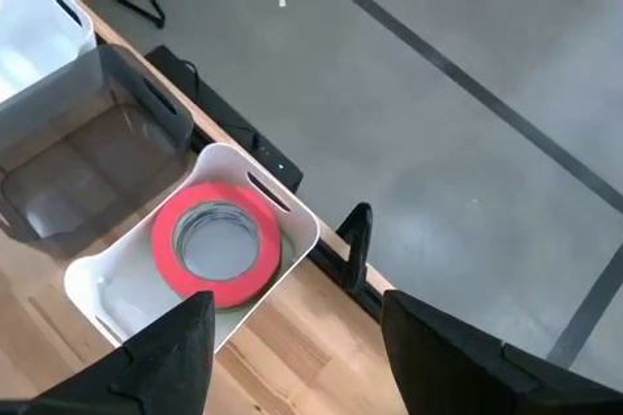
Judging by eye, the white basket @ (119,292) is 420 mm from the camera.
The tape @ (218,245) appears at a camera distance of 433 mm.
The tape @ (218,245) is approximately 120 mm in width.
